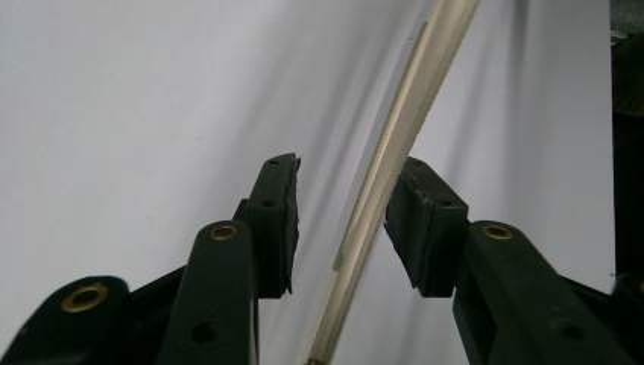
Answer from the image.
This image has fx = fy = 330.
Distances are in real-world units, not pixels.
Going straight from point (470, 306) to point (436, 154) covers 12.1 centimeters.
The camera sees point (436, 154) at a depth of 17.8 centimeters.
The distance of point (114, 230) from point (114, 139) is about 5.7 centimeters.
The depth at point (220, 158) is 18.2 centimeters.
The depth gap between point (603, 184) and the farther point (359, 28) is 5.1 centimeters.
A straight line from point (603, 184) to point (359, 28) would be 16.6 centimeters long.
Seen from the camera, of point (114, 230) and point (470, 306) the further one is point (114, 230).
